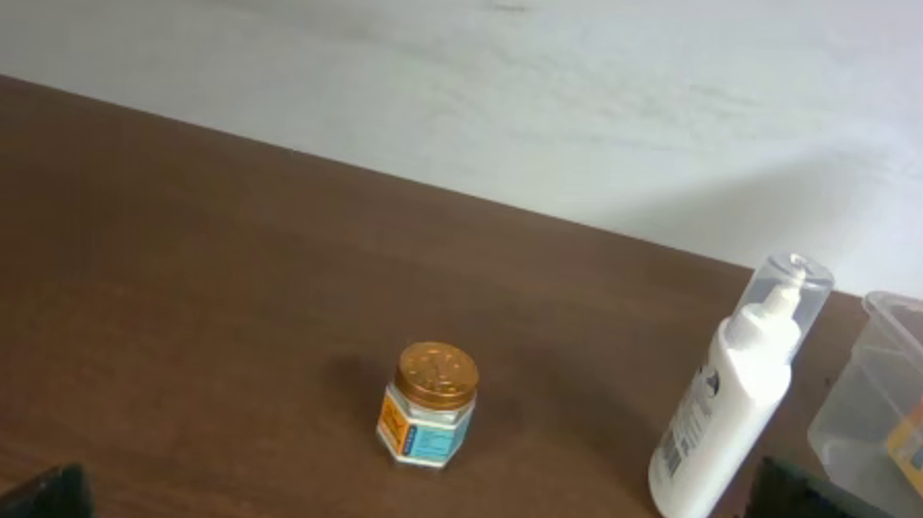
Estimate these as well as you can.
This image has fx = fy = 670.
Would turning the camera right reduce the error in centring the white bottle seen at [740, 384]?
Yes.

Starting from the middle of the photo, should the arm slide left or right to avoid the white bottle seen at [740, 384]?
Left.

